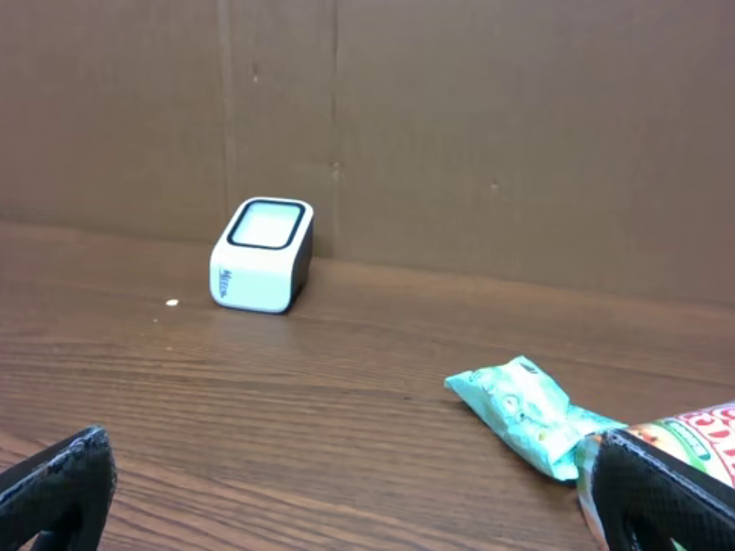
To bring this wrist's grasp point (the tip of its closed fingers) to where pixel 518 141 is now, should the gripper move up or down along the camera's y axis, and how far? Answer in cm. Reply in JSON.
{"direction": "up", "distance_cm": 18.3}

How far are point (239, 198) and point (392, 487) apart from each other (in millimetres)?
458

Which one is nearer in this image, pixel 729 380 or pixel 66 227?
pixel 729 380

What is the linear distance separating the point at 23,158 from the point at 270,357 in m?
0.564

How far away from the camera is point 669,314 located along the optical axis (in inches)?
21.68

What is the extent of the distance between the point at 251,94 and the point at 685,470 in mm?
614

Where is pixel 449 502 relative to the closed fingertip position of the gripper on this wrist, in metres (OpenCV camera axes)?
(0.054, 0.108, 0.217)

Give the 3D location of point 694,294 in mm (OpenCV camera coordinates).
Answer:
(374, 22, 578)

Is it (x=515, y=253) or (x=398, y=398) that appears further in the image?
(x=515, y=253)

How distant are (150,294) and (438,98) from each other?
389 millimetres

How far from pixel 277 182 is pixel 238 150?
0.216 ft

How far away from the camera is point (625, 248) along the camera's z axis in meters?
0.574

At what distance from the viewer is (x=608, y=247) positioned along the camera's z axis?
57.8 centimetres

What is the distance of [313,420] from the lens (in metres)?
0.374

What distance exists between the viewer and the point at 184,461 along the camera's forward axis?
33.0 cm

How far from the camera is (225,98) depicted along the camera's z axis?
2.010ft

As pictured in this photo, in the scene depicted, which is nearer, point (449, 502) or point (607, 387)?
point (449, 502)

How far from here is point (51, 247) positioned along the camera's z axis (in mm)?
658

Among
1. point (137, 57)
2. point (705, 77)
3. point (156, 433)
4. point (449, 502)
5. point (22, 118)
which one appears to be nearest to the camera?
point (449, 502)

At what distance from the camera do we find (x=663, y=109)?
1.676 feet

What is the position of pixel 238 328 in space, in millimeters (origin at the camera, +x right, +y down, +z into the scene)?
(-129, 52, 490)

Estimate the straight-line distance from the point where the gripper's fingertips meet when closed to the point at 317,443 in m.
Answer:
0.274

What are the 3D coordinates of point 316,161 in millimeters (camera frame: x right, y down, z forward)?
(-64, -142, 618)

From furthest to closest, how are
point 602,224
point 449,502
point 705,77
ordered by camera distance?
1. point 602,224
2. point 705,77
3. point 449,502

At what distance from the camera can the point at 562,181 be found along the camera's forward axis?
56.0 cm

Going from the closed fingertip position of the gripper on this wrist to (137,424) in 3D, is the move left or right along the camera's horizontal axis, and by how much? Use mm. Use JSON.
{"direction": "left", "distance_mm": 167}

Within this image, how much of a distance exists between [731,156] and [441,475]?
0.448 meters
